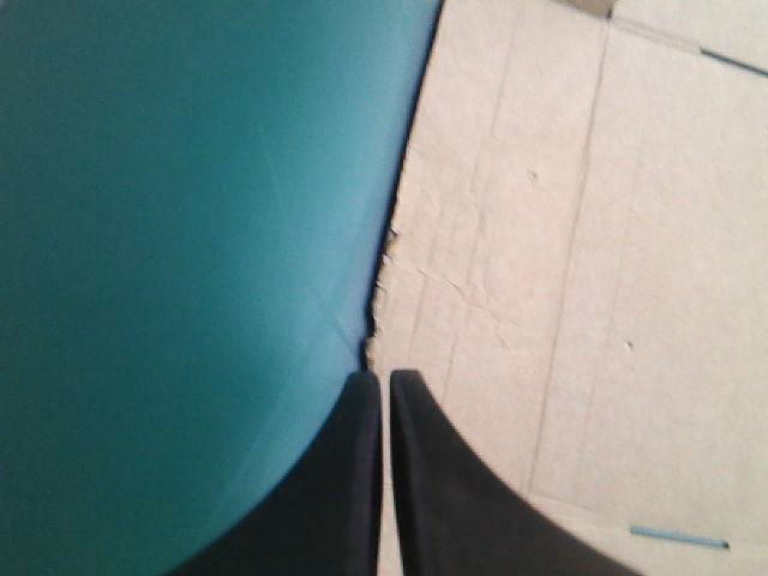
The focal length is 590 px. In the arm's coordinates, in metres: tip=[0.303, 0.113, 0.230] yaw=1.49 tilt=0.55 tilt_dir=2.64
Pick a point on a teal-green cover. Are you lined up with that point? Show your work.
Teal-green cover: pixel (201, 150)
Where the gripper would land: (297, 371)
Offset right in the picture ≈ -0.046 m
Offset up in the picture ≈ 0.109 m
Picture right, in the arm's axes = (cos(yaw), sin(yaw)) = (cos(1.49), sin(1.49)) = (0.081, 0.997)
Picture up, in the arm's axes = (-sin(yaw), cos(yaw)) = (-0.997, 0.081)
Move = offset right · picture right + offset up · picture up = -0.046 · (0.081, 0.997) + 0.109 · (-0.997, 0.081) = (-0.112, -0.037) m
Goal = tip + move = (0.303, 0.113) + (-0.112, -0.037) = (0.191, 0.076) m
Distance to move = √((-0.112)² + (-0.037)²) = 0.118 m
Lined up (within 0.02 m)? 0.118 ≥ 0.02, so no
